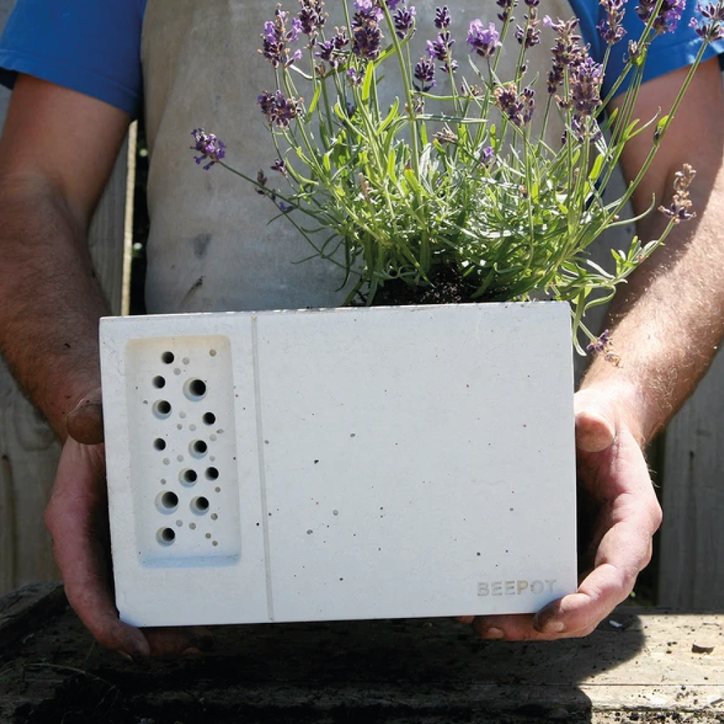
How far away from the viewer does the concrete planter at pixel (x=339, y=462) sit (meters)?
Roughly 0.823 meters
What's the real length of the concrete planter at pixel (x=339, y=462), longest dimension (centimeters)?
Roughly 27.5 centimeters
